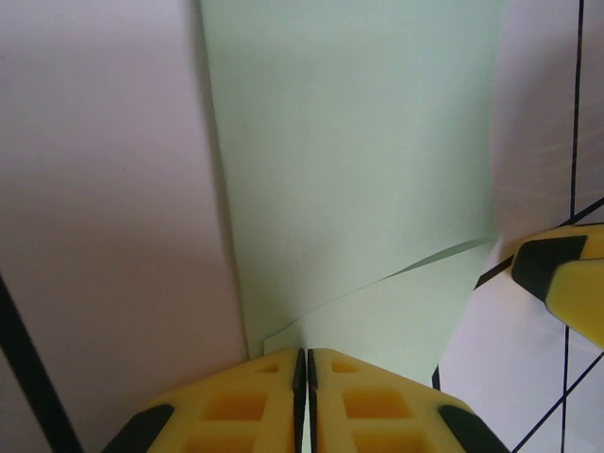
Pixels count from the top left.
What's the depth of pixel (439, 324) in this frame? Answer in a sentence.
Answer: The depth at pixel (439, 324) is 12.5 cm.
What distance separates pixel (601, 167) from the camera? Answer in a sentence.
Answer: Seen from the camera, pixel (601, 167) lies at a depth of 17.9 cm.
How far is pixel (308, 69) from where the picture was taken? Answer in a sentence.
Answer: Relative to the camera, pixel (308, 69) sits at a depth of 8.3 cm.
